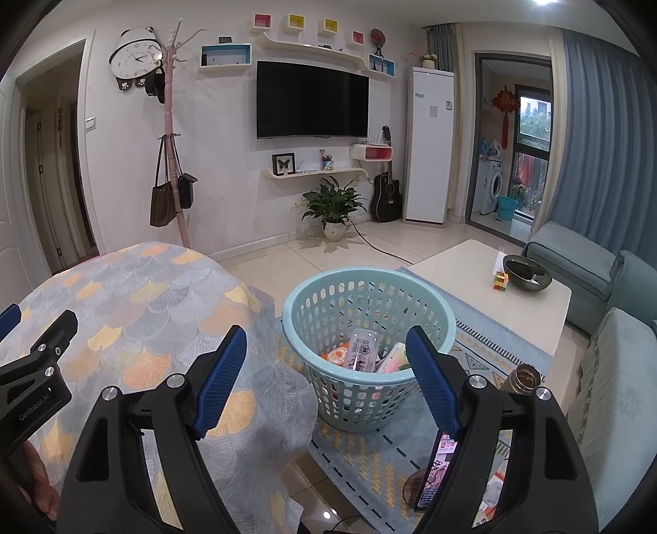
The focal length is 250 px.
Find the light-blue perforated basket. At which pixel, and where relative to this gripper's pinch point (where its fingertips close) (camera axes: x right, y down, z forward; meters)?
(329, 312), offset (0.000, 0.054, 0.371)

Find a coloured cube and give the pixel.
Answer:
(501, 281)

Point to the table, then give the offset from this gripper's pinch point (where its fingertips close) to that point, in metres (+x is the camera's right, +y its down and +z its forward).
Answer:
[136,296], offset (-0.255, 0.002, 0.133)

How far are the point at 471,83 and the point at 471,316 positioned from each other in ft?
9.077

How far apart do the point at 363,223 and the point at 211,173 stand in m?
1.573

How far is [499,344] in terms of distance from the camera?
0.604 metres

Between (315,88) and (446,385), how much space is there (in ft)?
7.107

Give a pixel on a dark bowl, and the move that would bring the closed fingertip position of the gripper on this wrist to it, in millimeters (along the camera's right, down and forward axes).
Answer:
[527,267], offset (907, -35, 770)

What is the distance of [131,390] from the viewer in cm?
15.1

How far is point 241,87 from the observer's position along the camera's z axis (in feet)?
4.625

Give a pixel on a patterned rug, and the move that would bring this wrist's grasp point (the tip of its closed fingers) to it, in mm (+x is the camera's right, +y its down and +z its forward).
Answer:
(361, 456), offset (62, 322, 250)

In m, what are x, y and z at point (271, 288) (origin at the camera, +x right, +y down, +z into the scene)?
(-0.362, 0.133, 1.567)

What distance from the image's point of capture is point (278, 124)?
1.649 metres

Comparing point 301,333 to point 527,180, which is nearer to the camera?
point 301,333

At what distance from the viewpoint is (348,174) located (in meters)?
2.260

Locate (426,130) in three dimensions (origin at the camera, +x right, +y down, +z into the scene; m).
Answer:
(0.977, -1.367, 2.124)

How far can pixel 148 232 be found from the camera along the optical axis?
1.465 m

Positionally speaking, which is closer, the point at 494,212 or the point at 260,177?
the point at 260,177

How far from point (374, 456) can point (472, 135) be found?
9.838ft

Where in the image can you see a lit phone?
(435,468)

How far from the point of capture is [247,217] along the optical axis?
1888 mm

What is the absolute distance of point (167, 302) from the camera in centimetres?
25.5

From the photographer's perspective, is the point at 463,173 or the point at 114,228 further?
the point at 463,173
